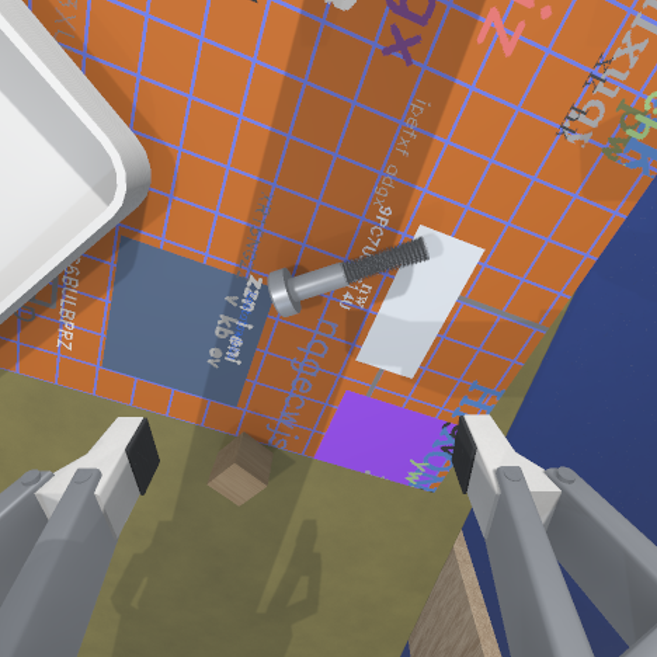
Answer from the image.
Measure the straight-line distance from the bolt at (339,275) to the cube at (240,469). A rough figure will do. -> 0.17 metres
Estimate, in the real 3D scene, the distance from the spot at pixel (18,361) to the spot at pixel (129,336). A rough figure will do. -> 0.09 metres
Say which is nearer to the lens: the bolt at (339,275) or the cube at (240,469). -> the bolt
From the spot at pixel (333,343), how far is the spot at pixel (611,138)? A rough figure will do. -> 0.21 metres
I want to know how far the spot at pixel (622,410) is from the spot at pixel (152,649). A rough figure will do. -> 1.60 metres
